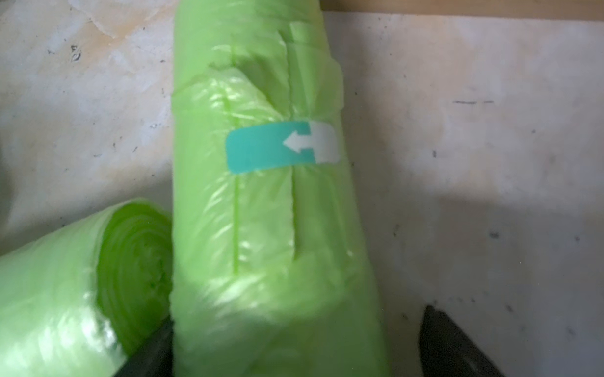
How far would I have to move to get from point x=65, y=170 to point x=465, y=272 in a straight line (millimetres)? approx 167 mm
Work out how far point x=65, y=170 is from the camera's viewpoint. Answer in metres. Approximately 0.149 m.
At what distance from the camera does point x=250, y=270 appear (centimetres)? Close to 7.4 cm.
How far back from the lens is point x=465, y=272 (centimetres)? 10.5 cm.
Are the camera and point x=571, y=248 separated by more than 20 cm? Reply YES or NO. NO.
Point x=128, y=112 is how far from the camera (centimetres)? It's roughly 14.6 cm from the lens.
